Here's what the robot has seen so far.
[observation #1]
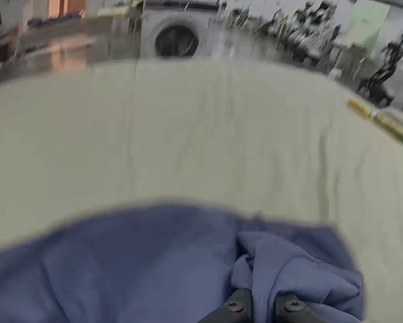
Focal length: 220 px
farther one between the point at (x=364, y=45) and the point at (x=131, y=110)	the point at (x=364, y=45)
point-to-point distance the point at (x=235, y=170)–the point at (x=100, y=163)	21 centimetres
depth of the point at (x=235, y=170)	35 centimetres
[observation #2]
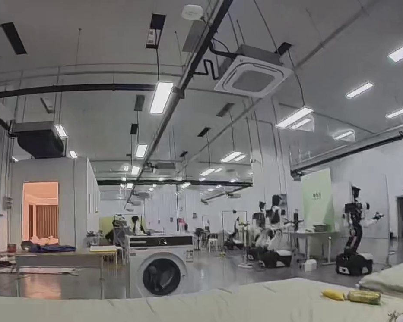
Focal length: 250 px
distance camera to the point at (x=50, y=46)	493 centimetres
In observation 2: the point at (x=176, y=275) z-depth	207 centimetres
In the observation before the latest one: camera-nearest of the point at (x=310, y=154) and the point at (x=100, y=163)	the point at (x=100, y=163)
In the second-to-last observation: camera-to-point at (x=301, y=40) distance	408 centimetres
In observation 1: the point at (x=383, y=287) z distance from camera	19 centimetres
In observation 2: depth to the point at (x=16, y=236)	527 centimetres
